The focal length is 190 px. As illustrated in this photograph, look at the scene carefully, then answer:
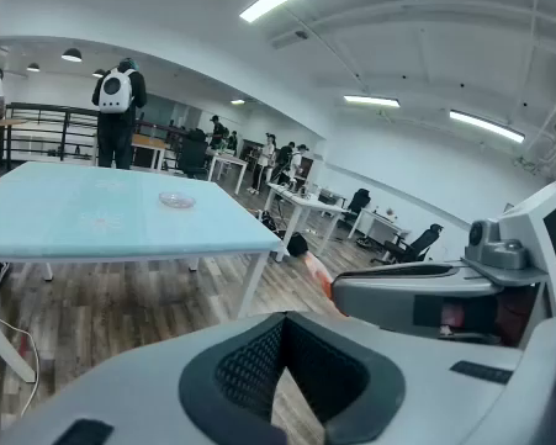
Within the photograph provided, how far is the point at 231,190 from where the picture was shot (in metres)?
4.06

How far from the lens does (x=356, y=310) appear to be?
0.366 feet

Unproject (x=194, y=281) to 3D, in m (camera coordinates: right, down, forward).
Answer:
(-0.655, 0.462, 1.342)

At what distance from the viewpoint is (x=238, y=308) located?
2.923 ft

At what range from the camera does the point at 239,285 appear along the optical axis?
4.893 feet

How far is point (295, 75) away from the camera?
3.82 meters

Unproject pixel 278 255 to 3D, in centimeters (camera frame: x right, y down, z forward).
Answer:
(0.0, 36.2, 199.4)

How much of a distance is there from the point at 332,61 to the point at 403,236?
13.308 ft

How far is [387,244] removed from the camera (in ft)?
9.20

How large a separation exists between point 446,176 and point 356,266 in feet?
9.88

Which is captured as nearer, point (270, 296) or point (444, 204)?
point (270, 296)

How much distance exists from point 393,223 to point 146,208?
4.36 metres

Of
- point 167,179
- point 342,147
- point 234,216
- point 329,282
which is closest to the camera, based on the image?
point 329,282

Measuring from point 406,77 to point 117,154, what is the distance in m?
4.60

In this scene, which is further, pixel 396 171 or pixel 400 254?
pixel 396 171

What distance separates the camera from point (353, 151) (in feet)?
15.70

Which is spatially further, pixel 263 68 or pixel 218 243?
pixel 263 68

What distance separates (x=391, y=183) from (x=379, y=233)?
4.205 ft

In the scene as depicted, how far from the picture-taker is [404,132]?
147.90 inches

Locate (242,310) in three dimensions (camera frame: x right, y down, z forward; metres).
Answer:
(-0.183, 0.449, 0.889)

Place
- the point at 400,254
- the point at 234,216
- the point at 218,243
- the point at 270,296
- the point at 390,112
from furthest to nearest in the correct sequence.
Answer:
the point at 390,112 → the point at 400,254 → the point at 270,296 → the point at 234,216 → the point at 218,243

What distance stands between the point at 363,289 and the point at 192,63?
13.369 ft

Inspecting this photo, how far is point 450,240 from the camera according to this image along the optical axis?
3081 mm
